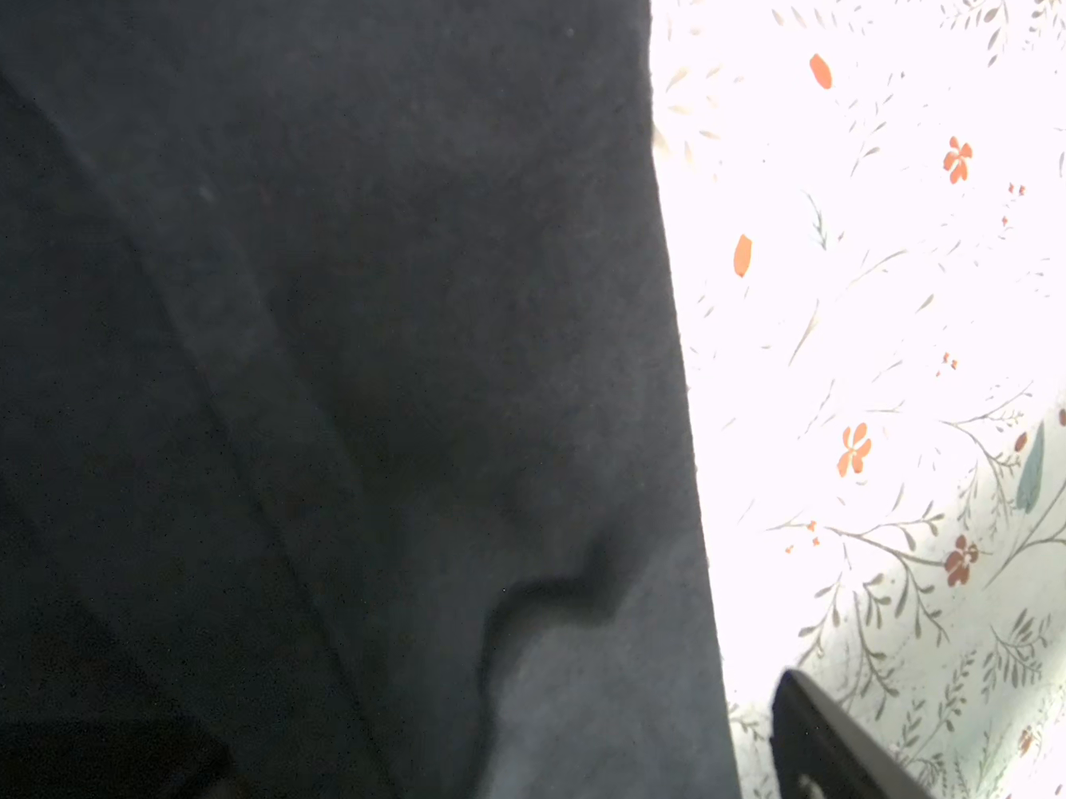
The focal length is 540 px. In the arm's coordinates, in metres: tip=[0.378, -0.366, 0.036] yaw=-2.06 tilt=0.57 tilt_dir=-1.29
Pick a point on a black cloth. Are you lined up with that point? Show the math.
Black cloth: pixel (363, 311)
Going straight down, the gripper lands at: (493, 645)
Offset right in the image ≈ -0.025 m
Offset up in the image ≈ 0.065 m
Image right, in the arm's axes = (cos(yaw), sin(yaw)) = (cos(-2.06), sin(-2.06)) = (-0.470, -0.883)
Image up, in the arm's axes = (-sin(yaw), cos(yaw)) = (0.883, -0.470)
Move = offset right · image right + offset up · image up = -0.025 · (-0.470, -0.883) + 0.065 · (0.883, -0.470) = (0.069, -0.008) m
New position = tip + move = (0.378, -0.366) + (0.069, -0.008) = (0.447, -0.374) m
Distance to move = √(0.069² + (-0.008)²) = 0.069 m
Lined up (within 0.02 m)? 0.069 ≥ 0.02, so no
